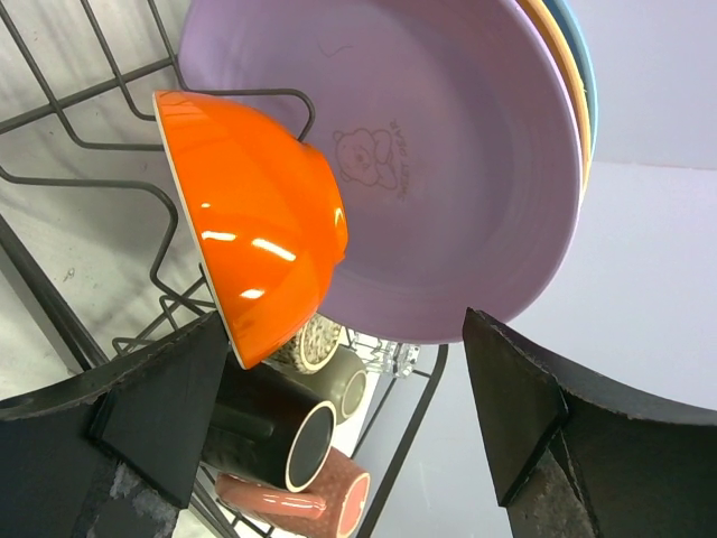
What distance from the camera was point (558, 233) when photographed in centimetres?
16.7

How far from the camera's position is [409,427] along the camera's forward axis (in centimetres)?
40.0

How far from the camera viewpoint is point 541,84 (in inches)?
5.41

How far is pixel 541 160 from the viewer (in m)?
0.156

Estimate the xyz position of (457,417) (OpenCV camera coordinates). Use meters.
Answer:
(0.128, 0.202, 0.609)

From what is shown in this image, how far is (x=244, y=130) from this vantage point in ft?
0.410

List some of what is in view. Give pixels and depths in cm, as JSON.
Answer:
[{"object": "bowl", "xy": [252, 224], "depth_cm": 11.8}, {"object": "lilac plate", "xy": [448, 169], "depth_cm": 19.4}]

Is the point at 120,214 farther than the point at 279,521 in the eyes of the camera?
No

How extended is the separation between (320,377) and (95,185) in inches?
7.62

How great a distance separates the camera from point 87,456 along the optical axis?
8.0 centimetres

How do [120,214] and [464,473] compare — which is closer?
[120,214]

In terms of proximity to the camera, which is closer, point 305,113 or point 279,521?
point 305,113

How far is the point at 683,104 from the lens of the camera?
0.529 m

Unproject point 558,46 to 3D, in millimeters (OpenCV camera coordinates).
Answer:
(62, -73, 139)

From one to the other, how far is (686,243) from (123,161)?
2.276 feet

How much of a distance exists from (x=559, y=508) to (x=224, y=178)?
0.355 feet

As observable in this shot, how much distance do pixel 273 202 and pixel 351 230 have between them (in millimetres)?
120

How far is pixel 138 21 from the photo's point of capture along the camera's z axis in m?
0.203
